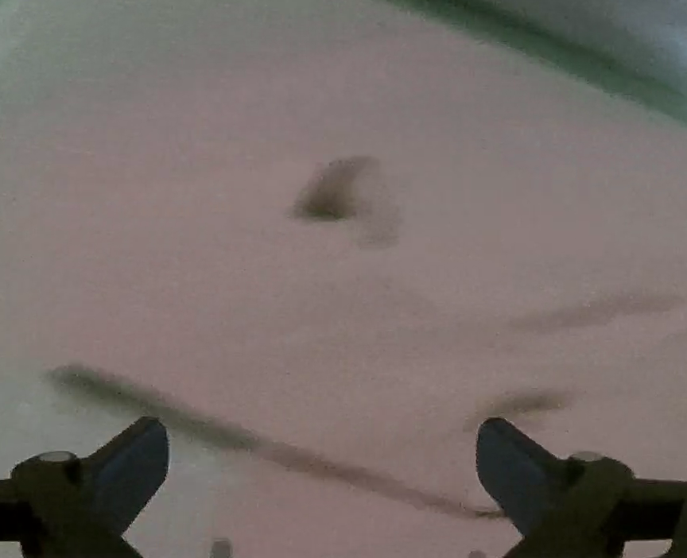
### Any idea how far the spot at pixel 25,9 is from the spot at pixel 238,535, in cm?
39.1

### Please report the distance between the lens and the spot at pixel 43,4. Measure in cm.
36.6

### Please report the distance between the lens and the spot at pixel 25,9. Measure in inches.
14.2

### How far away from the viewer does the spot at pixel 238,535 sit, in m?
0.197

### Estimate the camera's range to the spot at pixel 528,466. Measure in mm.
110

